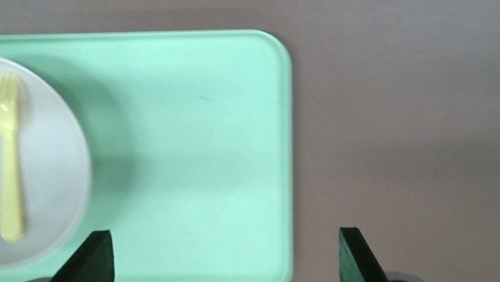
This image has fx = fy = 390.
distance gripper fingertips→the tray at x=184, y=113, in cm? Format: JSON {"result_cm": 21.7}
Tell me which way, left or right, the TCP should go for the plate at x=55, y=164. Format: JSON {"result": "left"}
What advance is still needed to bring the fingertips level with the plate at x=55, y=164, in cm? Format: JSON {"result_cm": 20.9}
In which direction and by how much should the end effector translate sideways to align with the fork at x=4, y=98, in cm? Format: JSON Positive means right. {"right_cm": -21.8}
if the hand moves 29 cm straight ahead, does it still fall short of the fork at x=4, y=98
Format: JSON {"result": false}
